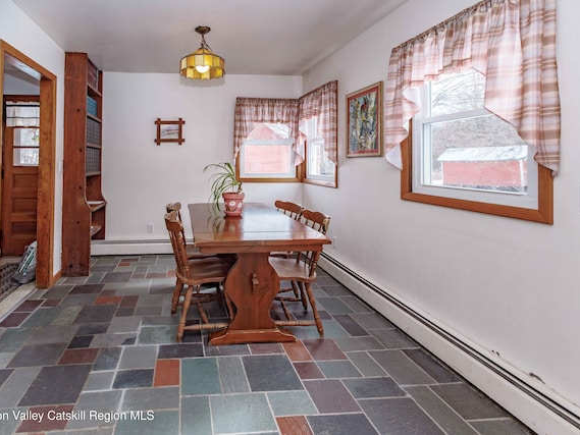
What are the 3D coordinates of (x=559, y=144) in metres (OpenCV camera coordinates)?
(1.07, -0.29, 1.72)

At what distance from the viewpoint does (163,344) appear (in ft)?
8.74

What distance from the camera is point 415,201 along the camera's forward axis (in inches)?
114

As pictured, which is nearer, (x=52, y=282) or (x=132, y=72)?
(x=52, y=282)

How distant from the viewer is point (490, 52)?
6.52 ft

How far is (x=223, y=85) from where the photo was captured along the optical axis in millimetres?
5501

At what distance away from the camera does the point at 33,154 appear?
5136 mm

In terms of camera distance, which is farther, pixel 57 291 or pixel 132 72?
pixel 132 72

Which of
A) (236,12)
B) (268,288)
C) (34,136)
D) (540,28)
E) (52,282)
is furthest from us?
(34,136)

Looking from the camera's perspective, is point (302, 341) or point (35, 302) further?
point (35, 302)

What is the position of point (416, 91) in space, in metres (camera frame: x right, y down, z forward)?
(0.81, -0.81, 2.77)

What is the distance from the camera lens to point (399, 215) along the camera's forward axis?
314cm

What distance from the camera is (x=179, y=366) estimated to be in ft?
7.79

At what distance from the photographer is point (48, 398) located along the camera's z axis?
2.02 metres

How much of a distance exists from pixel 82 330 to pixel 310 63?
11.9ft

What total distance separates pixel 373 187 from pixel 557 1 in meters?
1.98

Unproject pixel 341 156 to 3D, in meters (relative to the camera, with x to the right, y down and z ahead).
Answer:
(0.52, -0.61, 4.30)

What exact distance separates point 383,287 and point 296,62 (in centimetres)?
285

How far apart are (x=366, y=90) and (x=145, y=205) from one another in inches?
126

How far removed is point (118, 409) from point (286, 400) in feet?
2.49

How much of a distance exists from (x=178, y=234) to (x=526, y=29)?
2.06 meters

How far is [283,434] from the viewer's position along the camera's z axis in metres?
1.77

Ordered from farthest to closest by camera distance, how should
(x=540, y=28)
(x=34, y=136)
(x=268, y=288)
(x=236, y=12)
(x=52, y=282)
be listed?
(x=34, y=136) > (x=52, y=282) > (x=236, y=12) > (x=268, y=288) > (x=540, y=28)
